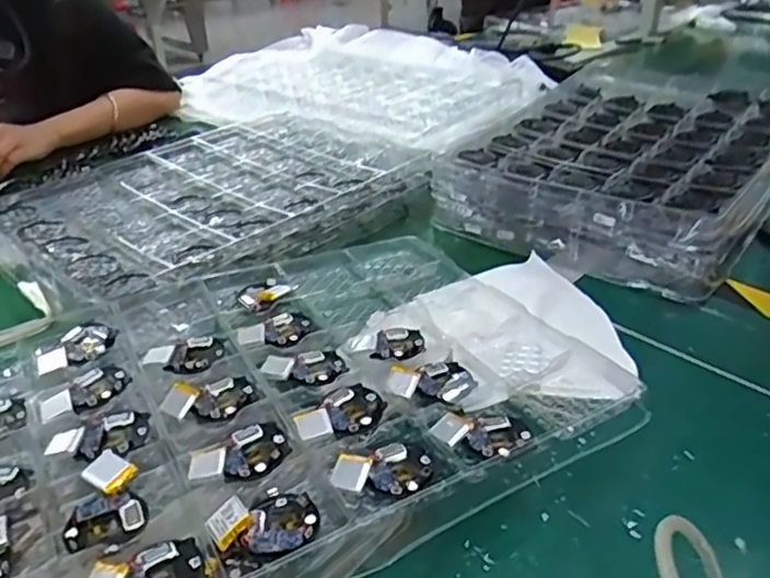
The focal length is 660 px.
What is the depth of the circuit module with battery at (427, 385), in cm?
45.8
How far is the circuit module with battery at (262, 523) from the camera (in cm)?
35.0
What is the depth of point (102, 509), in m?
0.362
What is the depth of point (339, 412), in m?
0.418
